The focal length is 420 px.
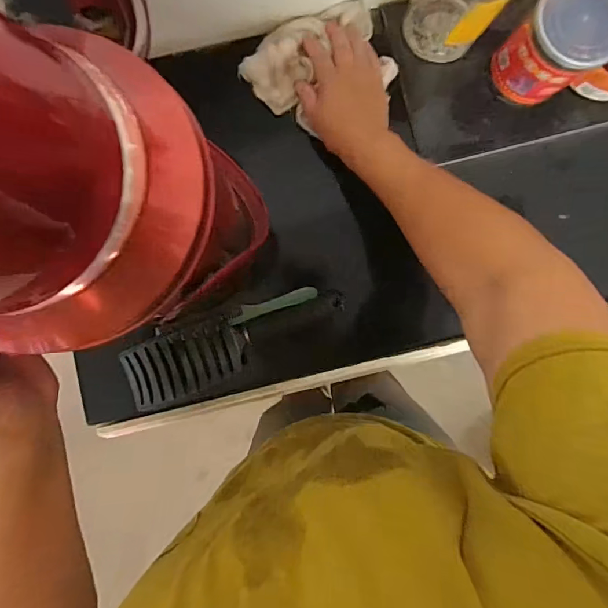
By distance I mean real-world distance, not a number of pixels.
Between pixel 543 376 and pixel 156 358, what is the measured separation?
14.25 inches

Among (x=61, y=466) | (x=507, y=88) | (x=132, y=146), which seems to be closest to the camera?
(x=132, y=146)

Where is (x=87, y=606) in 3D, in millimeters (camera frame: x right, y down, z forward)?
(-164, 222, 354)

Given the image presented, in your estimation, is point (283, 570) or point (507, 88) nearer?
point (283, 570)

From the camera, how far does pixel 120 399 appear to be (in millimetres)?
509

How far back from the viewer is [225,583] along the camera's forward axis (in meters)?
0.262

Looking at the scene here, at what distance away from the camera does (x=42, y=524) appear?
314mm

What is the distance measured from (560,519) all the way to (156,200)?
21.3cm

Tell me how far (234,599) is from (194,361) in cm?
24.6

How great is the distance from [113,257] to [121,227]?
0.48 inches

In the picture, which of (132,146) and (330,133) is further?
(330,133)

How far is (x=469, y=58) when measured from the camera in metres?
0.470

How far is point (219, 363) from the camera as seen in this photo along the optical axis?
18.44 inches

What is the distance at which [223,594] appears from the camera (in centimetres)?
25.7

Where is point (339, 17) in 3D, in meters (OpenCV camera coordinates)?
(0.040, -0.337, 0.451)

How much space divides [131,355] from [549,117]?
56.0cm

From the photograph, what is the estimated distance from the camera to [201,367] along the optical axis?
1.525ft

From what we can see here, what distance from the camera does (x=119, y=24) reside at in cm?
28.8

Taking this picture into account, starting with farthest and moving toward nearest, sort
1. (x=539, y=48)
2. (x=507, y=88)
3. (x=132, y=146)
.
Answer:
(x=507, y=88) > (x=539, y=48) > (x=132, y=146)

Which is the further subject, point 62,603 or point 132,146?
point 62,603

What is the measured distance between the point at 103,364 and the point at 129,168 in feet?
1.291

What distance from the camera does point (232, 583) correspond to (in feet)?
0.854

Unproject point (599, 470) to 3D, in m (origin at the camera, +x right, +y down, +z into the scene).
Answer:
(0.126, 0.068, 0.193)
